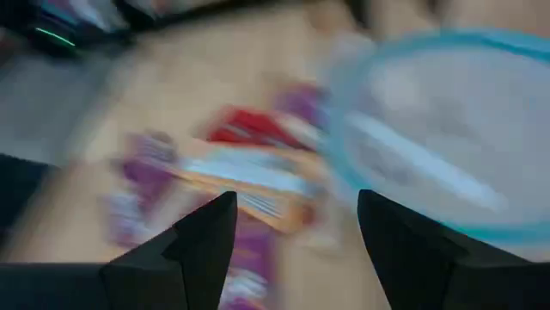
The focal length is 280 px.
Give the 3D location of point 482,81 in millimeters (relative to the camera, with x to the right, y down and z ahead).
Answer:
(210, -74, 276)

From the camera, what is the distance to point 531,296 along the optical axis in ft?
0.141

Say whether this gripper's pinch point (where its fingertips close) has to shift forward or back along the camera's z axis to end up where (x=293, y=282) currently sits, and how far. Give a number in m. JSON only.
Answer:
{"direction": "forward", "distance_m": 0.106}

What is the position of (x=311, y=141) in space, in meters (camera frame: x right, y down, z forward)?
(0.039, -0.014, 0.285)

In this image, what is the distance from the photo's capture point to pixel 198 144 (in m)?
0.357

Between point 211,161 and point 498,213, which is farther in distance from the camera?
point 211,161

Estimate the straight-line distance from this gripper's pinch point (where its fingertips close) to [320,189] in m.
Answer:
0.140

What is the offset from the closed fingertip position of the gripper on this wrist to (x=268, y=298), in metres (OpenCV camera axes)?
(-0.014, 0.089, 0.099)

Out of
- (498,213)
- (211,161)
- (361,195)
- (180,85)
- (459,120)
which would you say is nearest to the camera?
(361,195)

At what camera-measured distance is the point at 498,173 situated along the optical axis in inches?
8.53

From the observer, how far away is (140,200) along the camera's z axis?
32.5cm

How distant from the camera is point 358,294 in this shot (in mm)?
197

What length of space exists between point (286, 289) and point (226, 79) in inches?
12.81

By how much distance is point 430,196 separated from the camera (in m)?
0.222

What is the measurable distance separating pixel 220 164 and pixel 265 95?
0.123m

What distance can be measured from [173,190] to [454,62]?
34.3 cm

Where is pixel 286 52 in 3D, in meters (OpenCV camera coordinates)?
(0.020, -0.160, 0.430)

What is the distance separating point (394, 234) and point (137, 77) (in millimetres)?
576

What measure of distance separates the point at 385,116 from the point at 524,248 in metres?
0.155

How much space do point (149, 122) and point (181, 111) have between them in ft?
0.187

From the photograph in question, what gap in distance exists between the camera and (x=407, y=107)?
28.8cm

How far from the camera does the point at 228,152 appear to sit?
1.048 ft

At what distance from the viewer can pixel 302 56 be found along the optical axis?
41.0 cm

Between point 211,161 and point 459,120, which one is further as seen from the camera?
point 211,161

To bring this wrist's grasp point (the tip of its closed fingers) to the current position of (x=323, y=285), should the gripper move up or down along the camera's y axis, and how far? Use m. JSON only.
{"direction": "down", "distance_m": 0.079}

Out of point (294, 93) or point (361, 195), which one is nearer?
point (361, 195)

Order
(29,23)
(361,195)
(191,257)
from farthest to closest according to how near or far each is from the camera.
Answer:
(29,23) → (361,195) → (191,257)
